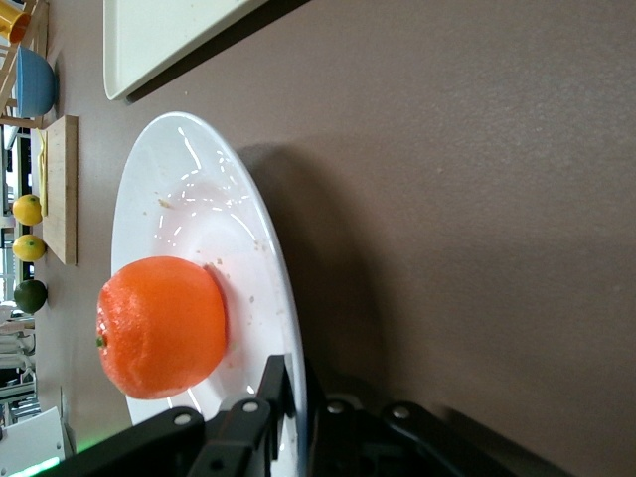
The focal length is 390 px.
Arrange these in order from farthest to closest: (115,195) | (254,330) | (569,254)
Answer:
(115,195)
(254,330)
(569,254)

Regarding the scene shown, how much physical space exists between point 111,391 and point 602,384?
513mm

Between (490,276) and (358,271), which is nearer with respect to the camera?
(490,276)

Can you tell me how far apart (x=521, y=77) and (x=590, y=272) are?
5.4 centimetres

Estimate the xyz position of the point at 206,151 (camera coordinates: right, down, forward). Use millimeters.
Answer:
(-58, -45, 196)

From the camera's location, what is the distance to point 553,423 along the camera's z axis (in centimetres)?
9.9

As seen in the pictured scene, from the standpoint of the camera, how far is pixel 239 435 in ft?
0.338

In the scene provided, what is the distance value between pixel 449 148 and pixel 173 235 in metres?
0.193

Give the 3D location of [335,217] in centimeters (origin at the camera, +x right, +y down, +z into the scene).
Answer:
(0.6, -0.9, 15.9)

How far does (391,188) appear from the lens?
0.450 feet

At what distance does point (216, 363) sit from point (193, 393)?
0.053 m

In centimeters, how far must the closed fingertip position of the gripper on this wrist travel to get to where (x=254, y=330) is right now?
4.0

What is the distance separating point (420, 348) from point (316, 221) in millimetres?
69

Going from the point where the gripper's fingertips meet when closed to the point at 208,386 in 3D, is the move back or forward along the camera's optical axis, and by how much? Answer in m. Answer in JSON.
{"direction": "forward", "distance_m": 0.070}

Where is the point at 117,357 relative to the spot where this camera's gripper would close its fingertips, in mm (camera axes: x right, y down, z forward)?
(-86, -4, 18)

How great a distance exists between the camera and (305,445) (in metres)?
0.116

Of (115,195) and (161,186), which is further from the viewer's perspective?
(115,195)

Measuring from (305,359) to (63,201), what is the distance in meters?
0.643

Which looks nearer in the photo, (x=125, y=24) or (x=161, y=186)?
(x=161, y=186)

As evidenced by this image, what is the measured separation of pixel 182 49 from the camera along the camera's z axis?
0.246 meters

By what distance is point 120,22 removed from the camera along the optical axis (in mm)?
381

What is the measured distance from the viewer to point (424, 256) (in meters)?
0.127

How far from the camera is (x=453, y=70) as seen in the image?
0.118m

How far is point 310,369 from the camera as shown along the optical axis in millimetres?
145

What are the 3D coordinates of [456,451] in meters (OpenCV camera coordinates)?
(0.034, 0.054, 0.097)

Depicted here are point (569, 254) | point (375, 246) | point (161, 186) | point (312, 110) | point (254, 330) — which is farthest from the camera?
point (161, 186)

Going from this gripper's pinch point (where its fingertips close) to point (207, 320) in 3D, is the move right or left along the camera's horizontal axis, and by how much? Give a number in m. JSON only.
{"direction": "left", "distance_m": 0.047}
